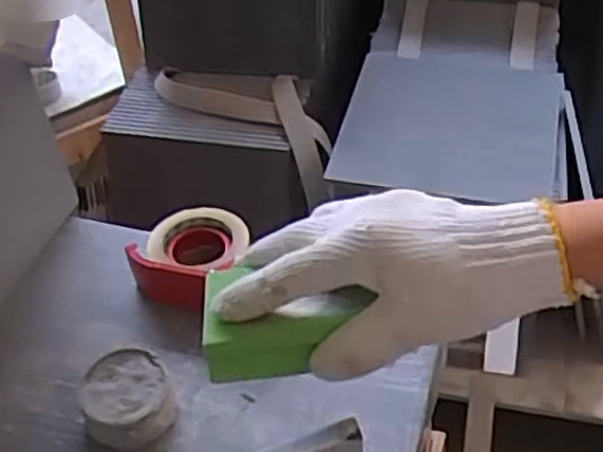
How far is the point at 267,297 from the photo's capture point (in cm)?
37.3

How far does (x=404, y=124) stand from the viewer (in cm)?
116.0

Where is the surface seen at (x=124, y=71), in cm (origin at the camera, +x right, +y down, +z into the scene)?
(-42.0, -36.6, 181.6)

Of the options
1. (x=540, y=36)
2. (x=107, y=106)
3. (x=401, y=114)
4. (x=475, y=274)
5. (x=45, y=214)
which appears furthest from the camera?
(x=107, y=106)

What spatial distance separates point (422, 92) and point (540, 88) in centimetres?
18.4

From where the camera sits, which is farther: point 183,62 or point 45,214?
point 183,62

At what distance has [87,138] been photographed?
176.4 cm

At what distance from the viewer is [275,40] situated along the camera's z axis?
4.179 feet

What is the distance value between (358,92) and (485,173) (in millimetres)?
228

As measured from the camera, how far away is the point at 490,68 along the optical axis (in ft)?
4.12

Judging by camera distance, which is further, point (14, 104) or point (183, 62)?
point (183, 62)

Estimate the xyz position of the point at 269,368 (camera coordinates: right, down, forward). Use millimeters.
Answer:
(-16, 71, 385)

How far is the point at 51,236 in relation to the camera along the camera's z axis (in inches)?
35.50

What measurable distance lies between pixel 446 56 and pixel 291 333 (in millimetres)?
971

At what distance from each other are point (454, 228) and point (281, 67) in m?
0.98

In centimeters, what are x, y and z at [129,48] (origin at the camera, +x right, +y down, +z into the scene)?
(-39.5, -40.8, 176.0)

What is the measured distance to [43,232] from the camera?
2.937ft

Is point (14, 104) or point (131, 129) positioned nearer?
point (14, 104)

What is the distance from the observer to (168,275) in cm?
79.2

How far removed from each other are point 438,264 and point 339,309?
2.31 inches

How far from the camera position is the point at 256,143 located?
3.890 feet

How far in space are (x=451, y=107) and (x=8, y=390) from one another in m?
0.76

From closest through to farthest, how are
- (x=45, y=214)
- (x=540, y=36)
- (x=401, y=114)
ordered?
(x=45, y=214)
(x=401, y=114)
(x=540, y=36)
